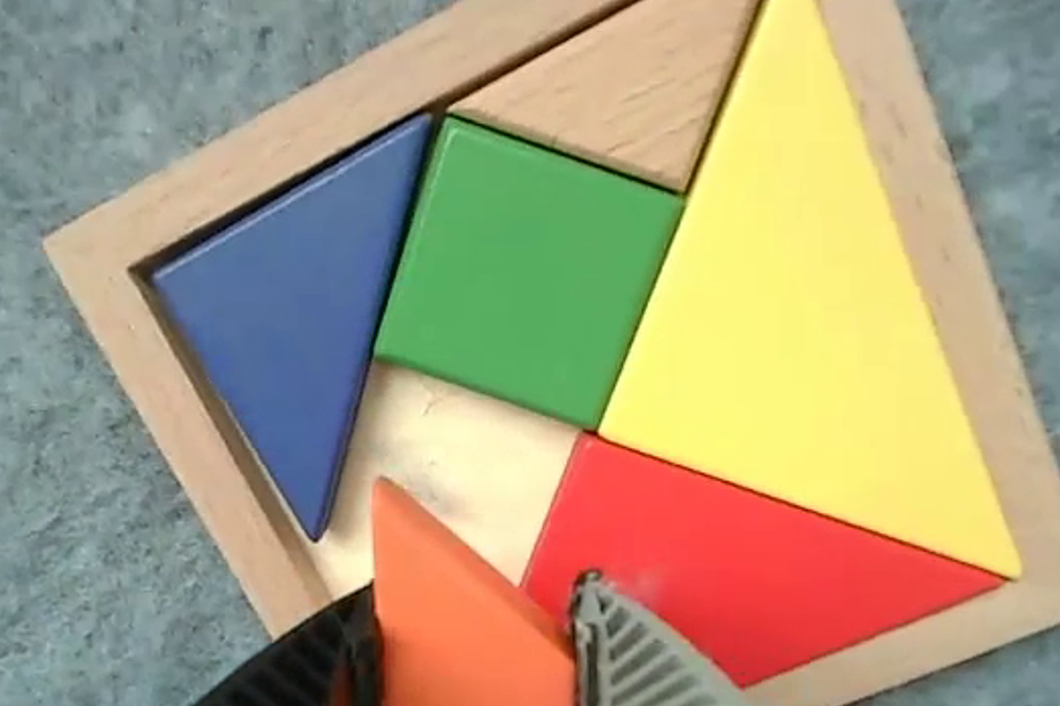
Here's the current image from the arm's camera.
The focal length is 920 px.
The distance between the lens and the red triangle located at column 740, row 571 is 14.1 cm.
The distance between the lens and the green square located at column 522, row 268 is 13.2 cm.
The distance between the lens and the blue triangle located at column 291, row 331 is 13.8 cm.
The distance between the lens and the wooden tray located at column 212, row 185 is 13.3 cm.
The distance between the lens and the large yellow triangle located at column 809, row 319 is 13.0 cm.
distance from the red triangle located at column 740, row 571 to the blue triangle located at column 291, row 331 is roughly 7.8 cm
